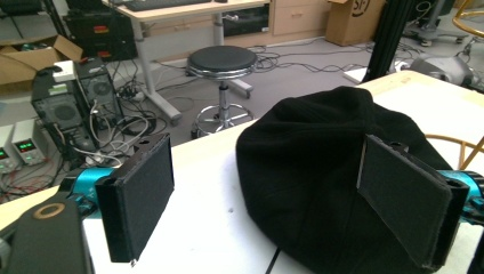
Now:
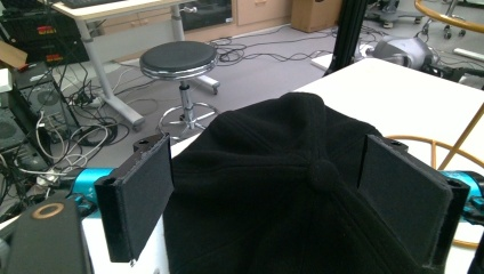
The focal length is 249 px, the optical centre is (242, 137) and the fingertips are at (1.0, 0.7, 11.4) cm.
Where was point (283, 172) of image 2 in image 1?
[344, 132]
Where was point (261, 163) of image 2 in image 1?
[326, 127]
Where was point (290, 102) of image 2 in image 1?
[343, 92]
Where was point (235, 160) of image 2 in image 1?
[304, 126]
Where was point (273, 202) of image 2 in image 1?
[334, 154]
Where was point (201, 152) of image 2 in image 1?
[272, 123]
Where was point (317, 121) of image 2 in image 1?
[368, 105]
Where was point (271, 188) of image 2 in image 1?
[333, 144]
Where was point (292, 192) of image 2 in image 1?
[350, 146]
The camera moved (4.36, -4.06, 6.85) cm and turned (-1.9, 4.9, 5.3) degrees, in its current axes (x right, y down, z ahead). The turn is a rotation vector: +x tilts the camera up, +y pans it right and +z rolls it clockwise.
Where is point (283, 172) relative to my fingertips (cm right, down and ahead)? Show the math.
Same point in image 1: (344, 132)
Lens distortion: small
Without the rotation = (344, 132) rotated by (1.9, -4.9, -5.3) degrees = (319, 116)
Parallax in y = 116 - 172 = -56 px
Pixels from centre = 116 - 137 = -21 px
Depth = (focal length * move down - pixels from centre * move ahead) / parallax = (249 * (-4.06) - (-21) * 6.85) / (-56) = (-1010.94 - (-143.85)) / (-56) = -867.09 / (-56) = 15.5 cm
Right of the camera = (x - centre x) * depth / focal length = (283 - 242) * 15.5 / 249 = 2.6 cm
Down from the camera = (y - centre y) * depth / focal length = (172 - 137) * 15.5 / 249 = 2.2 cm
Offset = (right, down, depth) - fingertips = (2.6, 2.2, 15.5) - (1.0, 0.7, 11.4) = (1.6, 1.5, 4.1) cm
Between the fingers? no
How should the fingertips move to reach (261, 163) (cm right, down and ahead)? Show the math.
Same point in image 1: (326, 127)
Lens distortion: small
Without the rotation = (326, 127) rotated by (1.9, -4.9, -5.3) degrees = (301, 112)
Parallax in y = 112 - 163 = -51 px
Pixels from centre = 112 - 137 = -25 px
Depth = (focal length * move down - pixels from centre * move ahead) / parallax = (249 * (-4.06) - (-25) * 6.85) / (-51) = (-1010.94 - (-171.25)) / (-51) = -839.69 / (-51) = 16.5 cm
Right of the camera = (x - centre x) * depth / focal length = (261 - 242) * 16.5 / 249 = 1.3 cm
Down from the camera = (y - centre y) * depth / focal length = (163 - 137) * 16.5 / 249 = 1.7 cm
Offset = (right, down, depth) - fingertips = (1.3, 1.7, 16.5) - (1.0, 0.7, 11.4) = (0.3, 1.0, 5.1) cm
Between the fingers? no
